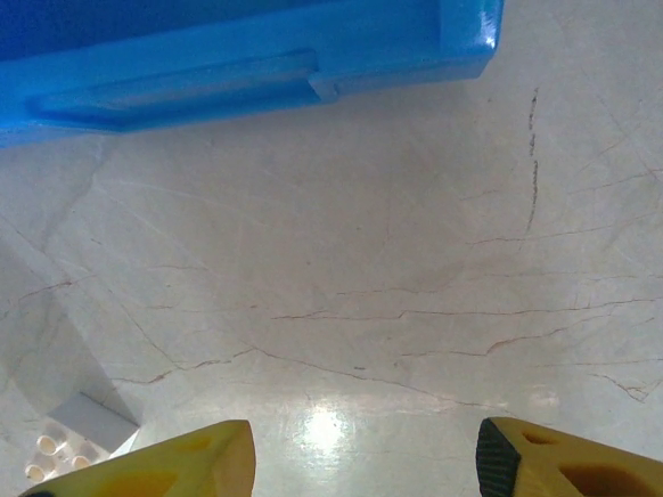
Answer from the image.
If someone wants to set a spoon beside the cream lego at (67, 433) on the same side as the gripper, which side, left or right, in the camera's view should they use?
right
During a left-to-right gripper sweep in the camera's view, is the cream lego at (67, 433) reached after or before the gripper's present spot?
before
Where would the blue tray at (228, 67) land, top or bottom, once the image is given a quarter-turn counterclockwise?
bottom
